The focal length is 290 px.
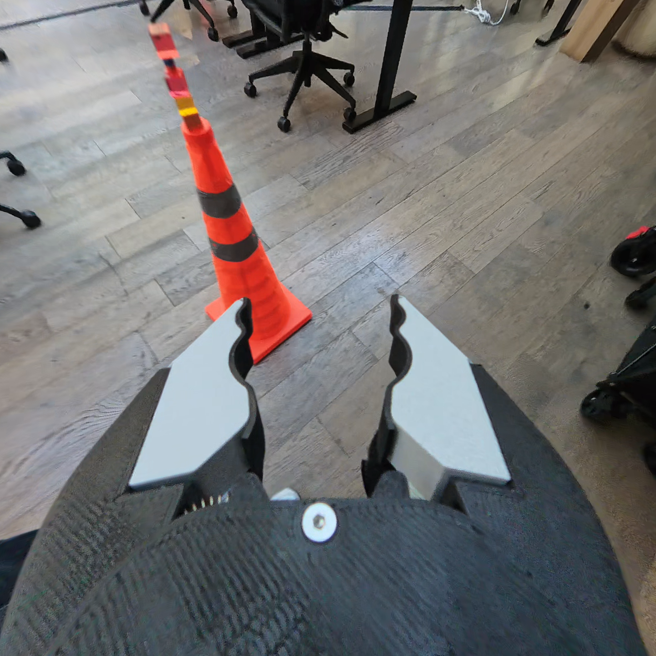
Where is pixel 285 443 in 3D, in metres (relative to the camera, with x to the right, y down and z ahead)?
(-0.138, 0.367, 0.927)

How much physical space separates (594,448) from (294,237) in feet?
4.39

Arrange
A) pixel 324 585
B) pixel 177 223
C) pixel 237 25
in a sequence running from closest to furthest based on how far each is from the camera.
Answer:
pixel 324 585
pixel 177 223
pixel 237 25

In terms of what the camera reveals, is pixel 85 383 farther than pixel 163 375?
Yes

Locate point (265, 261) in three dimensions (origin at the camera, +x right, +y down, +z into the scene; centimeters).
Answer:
(-17.5, -18.6, 78.5)

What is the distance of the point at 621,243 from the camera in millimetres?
1239

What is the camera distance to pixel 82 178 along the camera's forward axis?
4.444 feet

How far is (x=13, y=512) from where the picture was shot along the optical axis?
81.2 cm

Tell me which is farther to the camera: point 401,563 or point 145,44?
point 145,44

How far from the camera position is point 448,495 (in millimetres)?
63

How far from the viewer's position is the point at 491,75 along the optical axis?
1.95 metres

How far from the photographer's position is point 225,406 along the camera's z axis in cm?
7.7

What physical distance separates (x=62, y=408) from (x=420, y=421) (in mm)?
1260

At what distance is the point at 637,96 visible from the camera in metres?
1.94

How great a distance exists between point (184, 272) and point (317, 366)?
676mm

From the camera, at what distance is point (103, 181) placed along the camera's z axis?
135.5cm

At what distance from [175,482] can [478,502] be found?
62mm

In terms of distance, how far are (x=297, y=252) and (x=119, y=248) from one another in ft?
2.47

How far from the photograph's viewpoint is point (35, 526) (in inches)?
31.59

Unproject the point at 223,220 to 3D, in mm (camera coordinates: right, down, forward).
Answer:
(-225, -230, 602)

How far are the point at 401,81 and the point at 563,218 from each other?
1.35 metres

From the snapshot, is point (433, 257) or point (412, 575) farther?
point (433, 257)

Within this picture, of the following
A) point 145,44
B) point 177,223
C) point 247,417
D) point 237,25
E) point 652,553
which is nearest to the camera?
point 247,417
